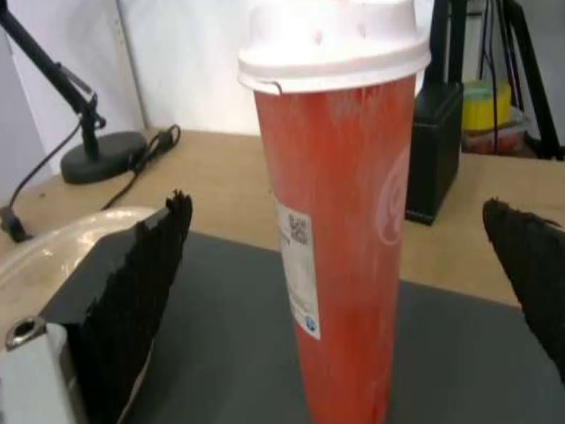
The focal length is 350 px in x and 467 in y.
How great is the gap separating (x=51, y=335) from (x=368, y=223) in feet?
0.399

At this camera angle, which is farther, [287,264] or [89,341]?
[287,264]

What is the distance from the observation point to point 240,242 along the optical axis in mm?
415

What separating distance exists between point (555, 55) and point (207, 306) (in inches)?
102.45

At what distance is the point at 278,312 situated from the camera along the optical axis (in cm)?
31.2

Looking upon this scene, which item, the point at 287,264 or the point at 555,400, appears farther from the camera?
the point at 555,400

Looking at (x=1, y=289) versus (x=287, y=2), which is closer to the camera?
(x=287, y=2)

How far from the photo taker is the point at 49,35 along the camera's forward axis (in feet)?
2.779

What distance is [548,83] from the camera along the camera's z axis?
2.123 m

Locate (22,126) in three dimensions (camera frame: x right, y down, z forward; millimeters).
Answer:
(-693, -172, 986)

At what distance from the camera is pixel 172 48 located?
0.740 metres

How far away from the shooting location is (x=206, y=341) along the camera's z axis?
30.2 centimetres

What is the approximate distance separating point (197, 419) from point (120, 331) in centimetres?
18.8

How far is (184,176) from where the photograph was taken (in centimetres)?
58.2

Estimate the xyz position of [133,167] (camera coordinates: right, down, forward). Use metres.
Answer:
(-0.259, -0.058, 0.635)

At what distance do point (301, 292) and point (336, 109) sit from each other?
0.079 m

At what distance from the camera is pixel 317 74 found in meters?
0.129

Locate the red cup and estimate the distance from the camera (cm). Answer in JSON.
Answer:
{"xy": [334, 223], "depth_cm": 15.6}
